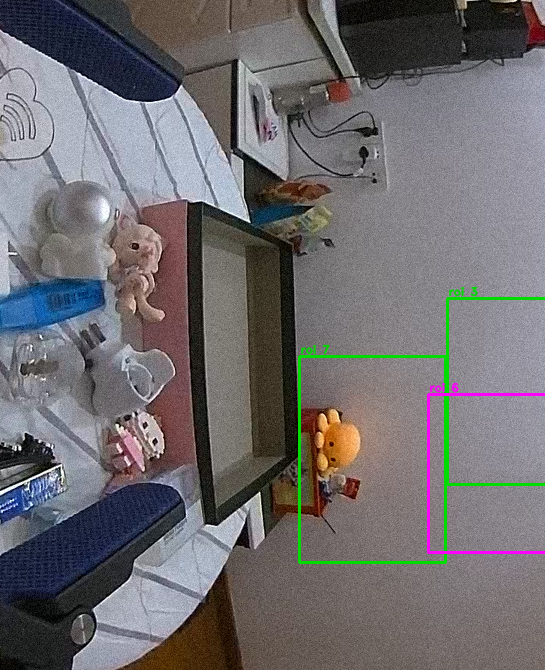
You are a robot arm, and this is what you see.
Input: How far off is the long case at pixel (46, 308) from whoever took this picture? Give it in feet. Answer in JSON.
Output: {"answer_ft": 0.9}
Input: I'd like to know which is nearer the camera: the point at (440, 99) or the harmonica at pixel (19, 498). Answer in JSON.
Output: {"answer": "harmonica at pixel (19, 498)"}
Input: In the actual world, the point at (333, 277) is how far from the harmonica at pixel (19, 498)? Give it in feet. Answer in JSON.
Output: {"answer_ft": 4.5}
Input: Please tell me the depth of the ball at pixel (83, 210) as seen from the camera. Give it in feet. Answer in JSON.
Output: {"answer_ft": 0.9}
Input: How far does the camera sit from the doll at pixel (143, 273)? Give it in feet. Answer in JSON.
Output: {"answer_ft": 1.1}
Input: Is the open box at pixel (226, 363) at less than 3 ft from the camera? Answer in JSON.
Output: {"answer": true}
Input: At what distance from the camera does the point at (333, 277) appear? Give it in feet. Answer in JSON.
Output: {"answer_ft": 5.0}
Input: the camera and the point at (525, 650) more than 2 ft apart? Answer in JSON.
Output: {"answer": true}
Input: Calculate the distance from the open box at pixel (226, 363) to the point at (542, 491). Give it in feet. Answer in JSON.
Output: {"answer_ft": 4.5}
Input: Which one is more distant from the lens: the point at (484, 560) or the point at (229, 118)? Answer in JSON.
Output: {"answer": "point at (484, 560)"}
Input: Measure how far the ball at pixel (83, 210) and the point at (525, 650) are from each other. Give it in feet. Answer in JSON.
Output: {"answer_ft": 6.9}
